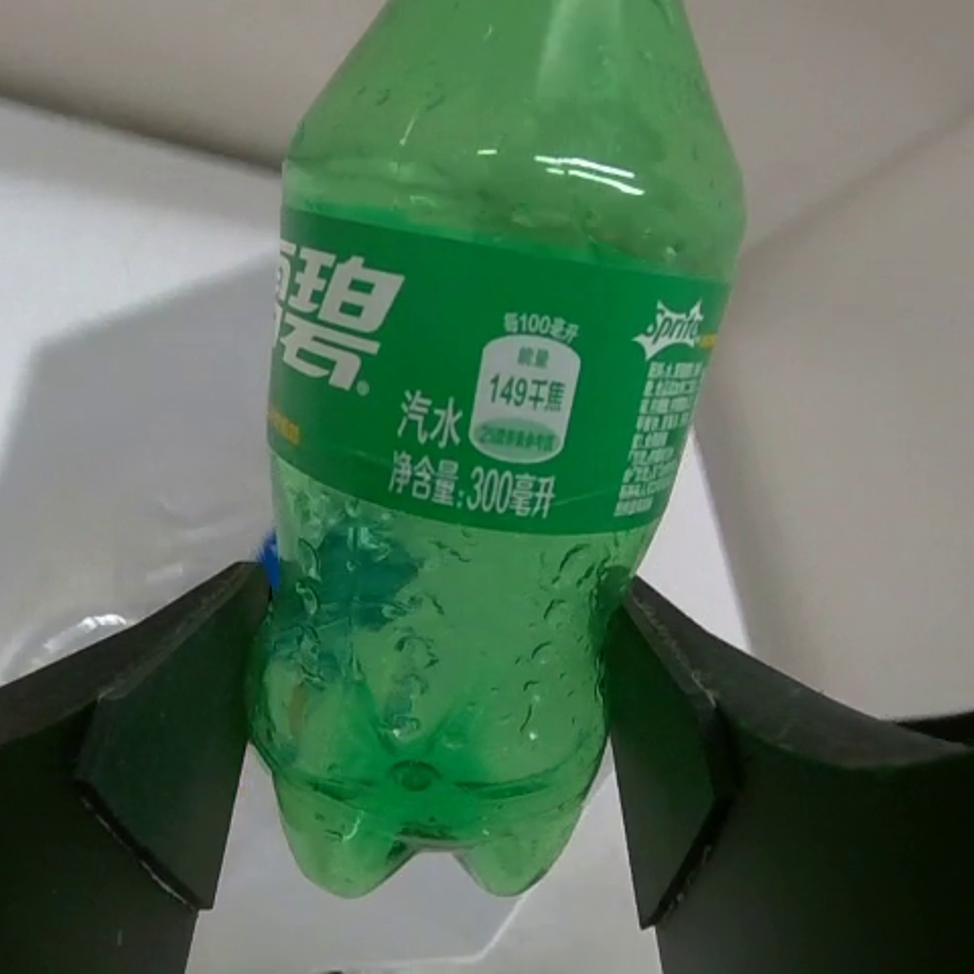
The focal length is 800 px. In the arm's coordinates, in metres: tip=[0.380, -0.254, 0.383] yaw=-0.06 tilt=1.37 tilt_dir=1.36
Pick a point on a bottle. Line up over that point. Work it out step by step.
Bottle: pixel (512, 218)
Spot straight below the gripper: (430, 584)
Error right in the picture ≈ -0.037 m, after correcting for the viewing angle (in raw pixels, the point is right of the landing spot)
Error up in the picture ≈ 0.014 m
Picture right, in the arm's axes = (cos(yaw), sin(yaw)) = (cos(-0.06), sin(-0.06)) = (0.998, -0.060)
Picture up, in the arm's axes = (-sin(yaw), cos(yaw)) = (0.060, 0.998)
Move = error right * picture right + error up * picture up = -0.037 * (0.998, -0.060) + 0.014 * (0.060, 0.998) = (-0.036, 0.016) m
Target = tip + move = (0.380, -0.254) + (-0.036, 0.016) = (0.344, -0.238) m
Distance to move = sqrt((-0.036)^2 + 0.016^2) = 0.039 m
Lined up before the move (within 0.02 m)? 0.039 >= 0.02, so no
